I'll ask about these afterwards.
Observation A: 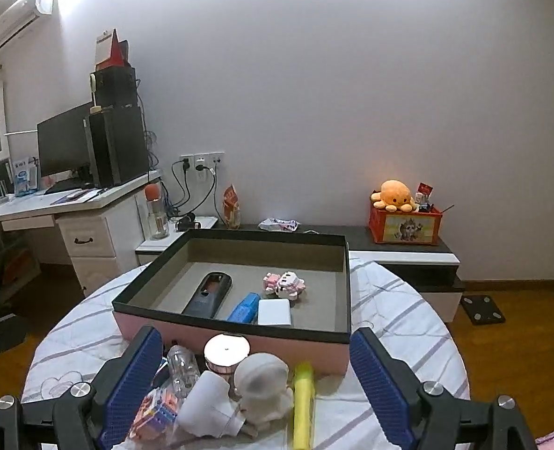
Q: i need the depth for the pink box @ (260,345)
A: Maybe 10.7 inches.
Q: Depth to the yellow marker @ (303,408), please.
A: Maybe 8.3 inches.
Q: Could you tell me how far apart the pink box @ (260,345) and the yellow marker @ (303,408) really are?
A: I'd say 3.2 inches.
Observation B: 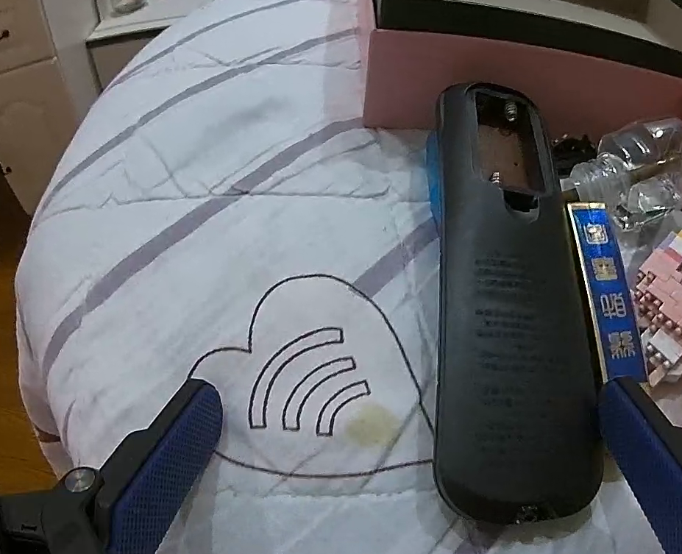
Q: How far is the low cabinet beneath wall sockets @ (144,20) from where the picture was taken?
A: Approximately 33.3 inches.
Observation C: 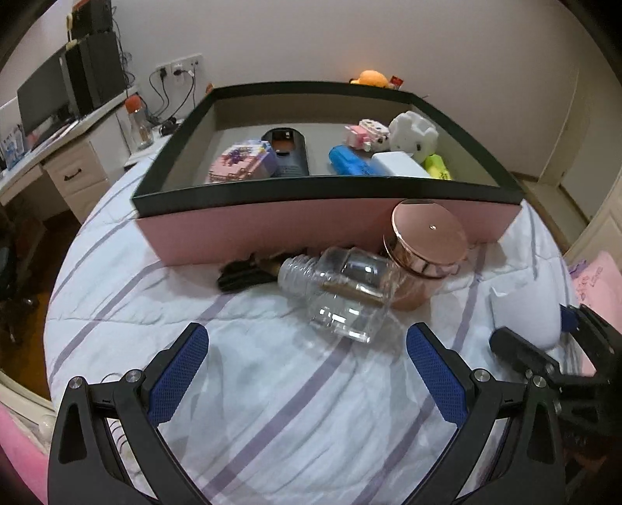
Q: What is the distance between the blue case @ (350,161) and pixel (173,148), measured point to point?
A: Approximately 5.7 inches.
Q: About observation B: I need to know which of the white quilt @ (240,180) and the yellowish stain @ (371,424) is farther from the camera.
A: The white quilt is further.
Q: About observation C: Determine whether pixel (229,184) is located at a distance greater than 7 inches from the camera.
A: No.
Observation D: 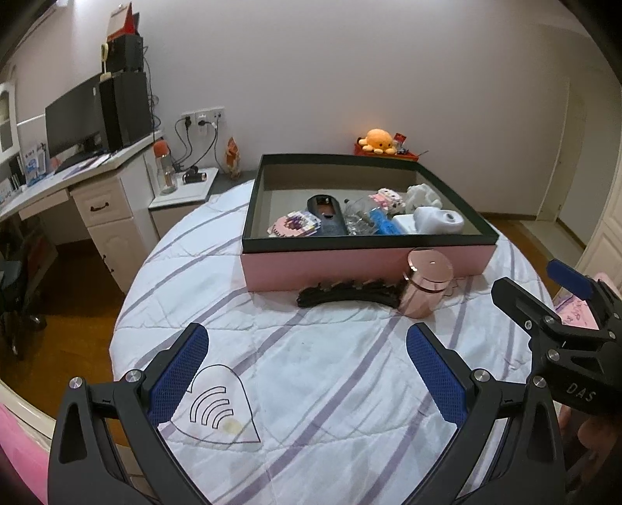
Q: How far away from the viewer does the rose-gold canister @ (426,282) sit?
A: Around 6.8 inches.
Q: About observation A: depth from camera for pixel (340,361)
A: Somewhere near 10.2 inches.
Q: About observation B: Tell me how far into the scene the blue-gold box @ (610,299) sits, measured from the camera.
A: It's 4.6 inches away.
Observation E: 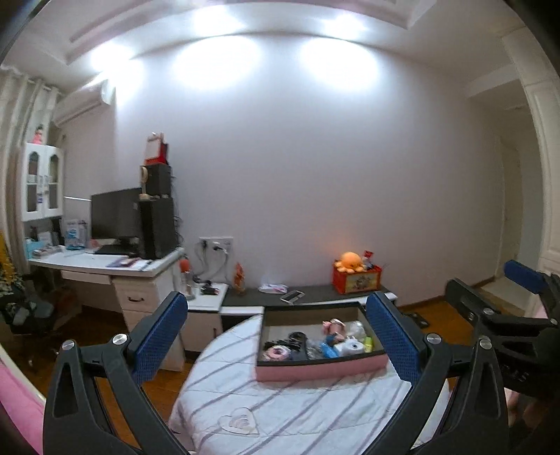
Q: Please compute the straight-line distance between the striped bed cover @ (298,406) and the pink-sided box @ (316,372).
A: About 3.3 inches apart.
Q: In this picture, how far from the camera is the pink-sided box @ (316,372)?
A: I'd say 13.8 inches.
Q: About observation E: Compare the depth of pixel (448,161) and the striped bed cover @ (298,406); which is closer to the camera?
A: The striped bed cover @ (298,406) is nearer.
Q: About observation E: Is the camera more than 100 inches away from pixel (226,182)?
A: No.
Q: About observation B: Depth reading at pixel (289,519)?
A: Approximately 3.8 inches.
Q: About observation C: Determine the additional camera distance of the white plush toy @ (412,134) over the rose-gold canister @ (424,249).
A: My estimate is 3.5 inches.
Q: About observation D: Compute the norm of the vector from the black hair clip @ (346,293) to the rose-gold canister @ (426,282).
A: Close to 2.8 inches.
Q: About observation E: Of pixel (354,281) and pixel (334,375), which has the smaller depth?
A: Pixel (334,375) is the nearer one.
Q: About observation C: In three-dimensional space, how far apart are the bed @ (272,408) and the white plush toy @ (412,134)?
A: The distance is about 9.3 inches.
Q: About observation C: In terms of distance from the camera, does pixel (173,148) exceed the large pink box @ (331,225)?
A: Yes.
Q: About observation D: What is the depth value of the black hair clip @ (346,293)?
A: Depth: 8.3 inches.
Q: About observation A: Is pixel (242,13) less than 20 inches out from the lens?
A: No.
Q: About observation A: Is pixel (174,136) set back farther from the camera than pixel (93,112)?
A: Yes.
